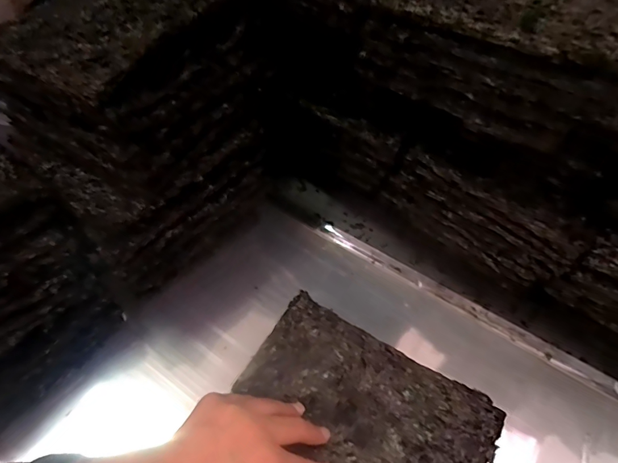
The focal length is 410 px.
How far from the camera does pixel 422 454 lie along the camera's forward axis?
33.0 cm

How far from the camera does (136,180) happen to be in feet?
1.042

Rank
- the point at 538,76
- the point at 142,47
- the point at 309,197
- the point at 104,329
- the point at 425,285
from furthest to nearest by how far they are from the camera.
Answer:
the point at 309,197 → the point at 425,285 → the point at 104,329 → the point at 538,76 → the point at 142,47

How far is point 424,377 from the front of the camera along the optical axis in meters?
0.366

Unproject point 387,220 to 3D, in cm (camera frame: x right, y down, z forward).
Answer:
(10.4, -1.4, 58.6)

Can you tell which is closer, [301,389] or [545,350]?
[301,389]

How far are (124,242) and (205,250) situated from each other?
166mm

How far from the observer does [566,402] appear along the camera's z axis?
0.463 meters

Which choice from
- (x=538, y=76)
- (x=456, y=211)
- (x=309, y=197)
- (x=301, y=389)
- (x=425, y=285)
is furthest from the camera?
(x=309, y=197)

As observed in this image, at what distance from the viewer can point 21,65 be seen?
302mm

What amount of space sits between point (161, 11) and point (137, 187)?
0.451 feet

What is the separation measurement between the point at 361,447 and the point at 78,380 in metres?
0.297

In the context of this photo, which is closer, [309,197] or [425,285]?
[425,285]

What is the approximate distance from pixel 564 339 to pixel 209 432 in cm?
41.7

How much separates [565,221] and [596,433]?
0.226 m

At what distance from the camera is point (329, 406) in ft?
1.154

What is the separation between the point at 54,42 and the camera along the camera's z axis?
31.6 centimetres

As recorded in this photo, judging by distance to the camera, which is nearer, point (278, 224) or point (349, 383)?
point (349, 383)

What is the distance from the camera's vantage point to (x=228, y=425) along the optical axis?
274 mm

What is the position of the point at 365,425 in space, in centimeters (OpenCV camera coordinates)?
(4.5, 16.2, 34.6)

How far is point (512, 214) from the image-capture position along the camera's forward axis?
409mm

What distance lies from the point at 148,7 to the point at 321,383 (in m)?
0.346

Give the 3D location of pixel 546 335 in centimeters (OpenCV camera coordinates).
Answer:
(26.4, 11.8, 49.9)
